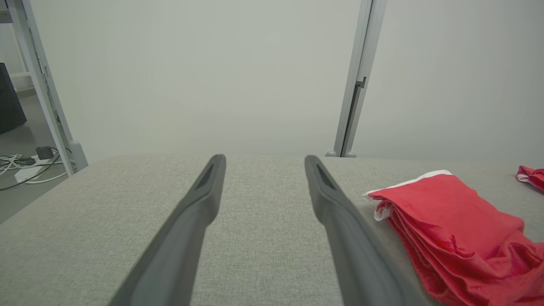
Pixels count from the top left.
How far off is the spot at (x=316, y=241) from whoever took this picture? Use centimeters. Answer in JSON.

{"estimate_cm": 24.5}

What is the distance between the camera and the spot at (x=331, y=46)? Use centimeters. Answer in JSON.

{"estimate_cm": 62.3}

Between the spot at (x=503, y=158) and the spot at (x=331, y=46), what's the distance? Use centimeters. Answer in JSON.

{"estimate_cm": 79.3}

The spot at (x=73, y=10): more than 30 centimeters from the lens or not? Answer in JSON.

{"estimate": true}

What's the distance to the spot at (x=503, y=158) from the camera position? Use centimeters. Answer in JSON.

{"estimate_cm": 75.7}

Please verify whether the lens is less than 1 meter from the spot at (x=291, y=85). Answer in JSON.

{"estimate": true}

